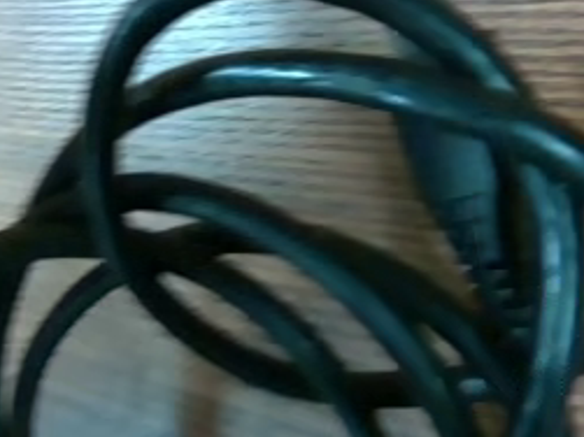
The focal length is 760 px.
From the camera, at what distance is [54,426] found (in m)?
0.179

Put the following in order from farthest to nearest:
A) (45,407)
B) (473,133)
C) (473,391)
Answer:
(45,407) > (473,391) > (473,133)

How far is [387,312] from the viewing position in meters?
0.102

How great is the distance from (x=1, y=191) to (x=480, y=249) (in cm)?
12.7

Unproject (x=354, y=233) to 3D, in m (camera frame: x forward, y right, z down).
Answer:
(0.139, 0.011, 0.003)

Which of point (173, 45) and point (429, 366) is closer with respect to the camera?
point (429, 366)

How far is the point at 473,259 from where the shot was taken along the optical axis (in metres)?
0.104

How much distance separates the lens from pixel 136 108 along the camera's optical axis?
101mm

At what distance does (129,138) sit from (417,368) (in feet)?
0.288

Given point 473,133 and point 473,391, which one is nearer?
point 473,133

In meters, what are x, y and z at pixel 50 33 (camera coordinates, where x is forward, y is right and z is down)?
(0.171, -0.057, -0.043)

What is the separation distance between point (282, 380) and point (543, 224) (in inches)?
2.09

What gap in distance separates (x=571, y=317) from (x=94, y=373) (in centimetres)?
11.6

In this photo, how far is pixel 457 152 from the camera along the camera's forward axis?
100mm

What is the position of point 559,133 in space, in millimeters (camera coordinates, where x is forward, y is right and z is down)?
(83, 27, -9)

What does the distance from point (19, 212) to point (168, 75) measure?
0.321ft

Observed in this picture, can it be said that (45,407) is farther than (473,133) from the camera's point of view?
Yes

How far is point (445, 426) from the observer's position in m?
0.102

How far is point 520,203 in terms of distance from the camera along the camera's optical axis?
0.327 ft

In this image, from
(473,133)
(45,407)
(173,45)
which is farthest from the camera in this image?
(45,407)

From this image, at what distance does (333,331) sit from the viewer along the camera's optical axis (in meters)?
0.142

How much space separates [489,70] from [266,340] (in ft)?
0.250

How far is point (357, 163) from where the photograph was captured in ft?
0.453
